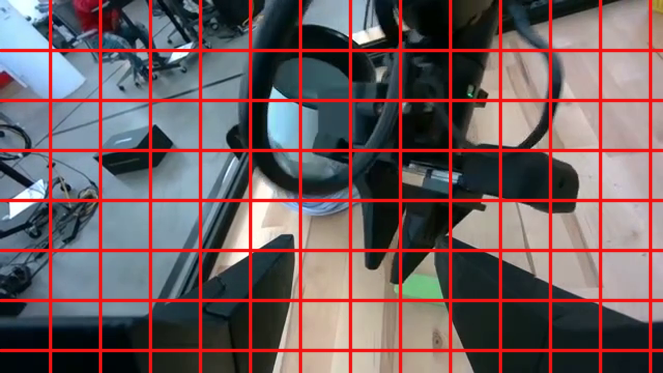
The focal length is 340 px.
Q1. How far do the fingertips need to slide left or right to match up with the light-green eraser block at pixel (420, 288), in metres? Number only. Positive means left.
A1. -0.068

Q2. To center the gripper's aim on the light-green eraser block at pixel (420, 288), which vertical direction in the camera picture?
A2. down

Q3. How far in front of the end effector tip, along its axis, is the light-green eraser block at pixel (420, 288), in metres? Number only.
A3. 0.163

